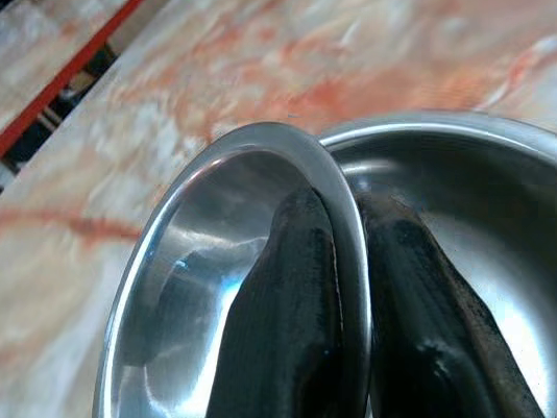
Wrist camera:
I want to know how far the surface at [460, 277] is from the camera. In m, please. Roughly 0.065 meters.
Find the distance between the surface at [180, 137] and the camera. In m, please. 0.312 meters from the camera.
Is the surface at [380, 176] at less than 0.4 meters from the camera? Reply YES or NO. YES
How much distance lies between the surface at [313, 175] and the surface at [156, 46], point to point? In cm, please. Roughly 40.0 centimeters.
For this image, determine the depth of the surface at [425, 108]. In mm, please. The camera is 213 millimeters from the surface at [425, 108].
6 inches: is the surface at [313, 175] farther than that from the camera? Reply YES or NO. NO
